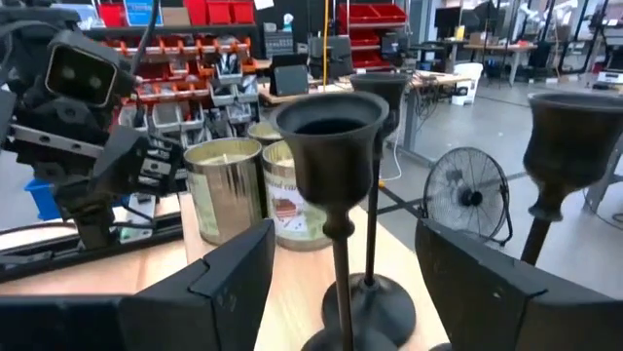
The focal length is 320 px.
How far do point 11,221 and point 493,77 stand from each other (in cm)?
724.9

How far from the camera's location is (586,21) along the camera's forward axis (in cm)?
549.5

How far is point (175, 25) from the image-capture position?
1830 mm

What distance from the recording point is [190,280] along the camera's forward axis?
0.209 feet

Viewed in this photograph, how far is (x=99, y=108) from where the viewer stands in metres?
0.27

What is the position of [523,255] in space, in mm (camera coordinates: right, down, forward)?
(91, 34, 136)

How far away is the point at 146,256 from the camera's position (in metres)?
0.53

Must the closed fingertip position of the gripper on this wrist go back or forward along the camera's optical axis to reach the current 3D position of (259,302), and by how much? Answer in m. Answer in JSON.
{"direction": "back", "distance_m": 0.021}

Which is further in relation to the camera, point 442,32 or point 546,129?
point 442,32

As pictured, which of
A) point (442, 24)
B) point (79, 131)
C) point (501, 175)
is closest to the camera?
point (79, 131)

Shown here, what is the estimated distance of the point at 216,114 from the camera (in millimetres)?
2145

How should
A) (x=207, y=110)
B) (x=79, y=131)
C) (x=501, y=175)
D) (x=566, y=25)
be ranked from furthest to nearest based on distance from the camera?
(x=566, y=25)
(x=207, y=110)
(x=501, y=175)
(x=79, y=131)

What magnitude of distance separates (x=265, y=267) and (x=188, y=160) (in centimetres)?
22.6

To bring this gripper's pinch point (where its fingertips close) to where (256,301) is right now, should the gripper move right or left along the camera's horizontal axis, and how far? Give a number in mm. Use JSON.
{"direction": "left", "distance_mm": 26}

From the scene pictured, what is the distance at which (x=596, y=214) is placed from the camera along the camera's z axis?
6.967 feet

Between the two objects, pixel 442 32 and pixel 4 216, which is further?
pixel 442 32

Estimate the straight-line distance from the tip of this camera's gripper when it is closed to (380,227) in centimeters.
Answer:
23.8

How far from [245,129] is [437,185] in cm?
130.7

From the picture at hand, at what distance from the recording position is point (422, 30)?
5118 mm

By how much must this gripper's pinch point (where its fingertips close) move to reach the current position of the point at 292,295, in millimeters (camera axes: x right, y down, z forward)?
(-28, 77, 145)

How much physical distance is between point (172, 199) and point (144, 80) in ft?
5.29

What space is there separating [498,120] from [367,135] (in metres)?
4.89

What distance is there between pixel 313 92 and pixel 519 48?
533.3 centimetres

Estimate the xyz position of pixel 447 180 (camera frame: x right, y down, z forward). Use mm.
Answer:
(724, 18, 1702)

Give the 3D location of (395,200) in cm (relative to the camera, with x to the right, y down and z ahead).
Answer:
(61.0, 17.0, 234.1)

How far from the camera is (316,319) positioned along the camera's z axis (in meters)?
0.23

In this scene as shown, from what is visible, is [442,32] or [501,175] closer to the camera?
[501,175]
